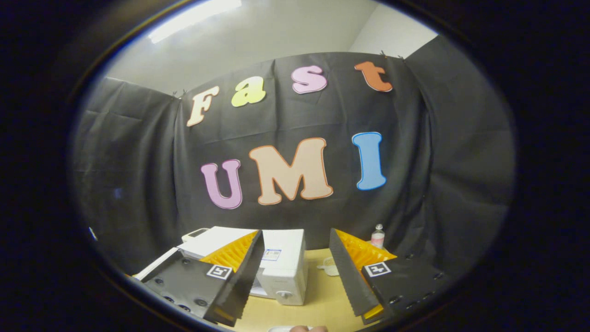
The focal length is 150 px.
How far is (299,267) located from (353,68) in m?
1.07

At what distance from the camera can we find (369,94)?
0.63 meters

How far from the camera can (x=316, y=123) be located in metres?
0.67

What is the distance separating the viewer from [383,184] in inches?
24.49

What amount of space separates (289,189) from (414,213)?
2.417 feet

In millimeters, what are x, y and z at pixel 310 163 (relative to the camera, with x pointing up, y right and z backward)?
(14, 70, -667)

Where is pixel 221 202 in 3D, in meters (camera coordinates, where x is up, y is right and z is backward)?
(-0.220, -0.399, -0.714)

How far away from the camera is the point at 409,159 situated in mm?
586

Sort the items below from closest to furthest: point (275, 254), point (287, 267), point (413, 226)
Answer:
point (287, 267)
point (275, 254)
point (413, 226)

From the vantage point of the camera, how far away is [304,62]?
70.2cm

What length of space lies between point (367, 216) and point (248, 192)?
610 mm

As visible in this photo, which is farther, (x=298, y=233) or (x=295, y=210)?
(x=295, y=210)

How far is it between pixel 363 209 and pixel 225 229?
0.64m

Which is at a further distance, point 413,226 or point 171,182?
point 171,182

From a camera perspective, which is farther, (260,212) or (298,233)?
(260,212)

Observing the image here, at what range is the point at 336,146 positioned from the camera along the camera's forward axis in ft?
2.15

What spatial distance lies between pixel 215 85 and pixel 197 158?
59.3cm

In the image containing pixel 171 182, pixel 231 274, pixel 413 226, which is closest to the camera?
pixel 231 274

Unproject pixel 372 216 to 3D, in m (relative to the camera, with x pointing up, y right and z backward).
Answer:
(-0.287, 0.387, -0.629)

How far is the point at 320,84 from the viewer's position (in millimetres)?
678

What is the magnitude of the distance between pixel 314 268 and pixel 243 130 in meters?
0.83

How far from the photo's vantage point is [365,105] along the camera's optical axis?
630mm

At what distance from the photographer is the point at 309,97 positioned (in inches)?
26.83
